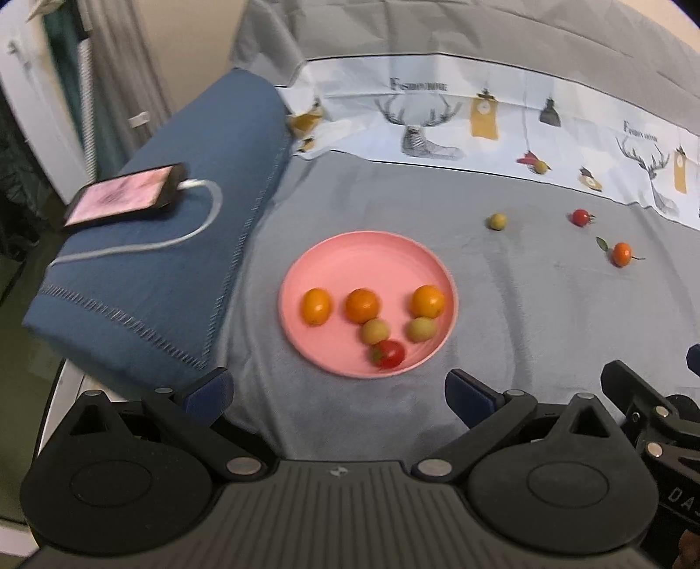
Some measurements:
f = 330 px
Q1. Compute the depth of pixel column 568, row 172 in camera coordinates.
A1. Roughly 52.4 centimetres from the viewpoint.

Q2. How far is pixel column 510, row 326 from where the picture was taken?
A2. About 35.1 centimetres from the camera.

Q3. Can you see whether pixel column 557, row 195 or pixel column 326, row 423 is farther from the camera?
A3. Pixel column 557, row 195, by depth.

Q4. Depth-wise, which is further back, pixel column 97, row 351 or pixel column 457, row 315?
A4. Pixel column 457, row 315 is further away.

Q5. How far is pixel column 568, row 172 located from pixel column 457, row 315?
A5. Straight line: 46.3 centimetres.

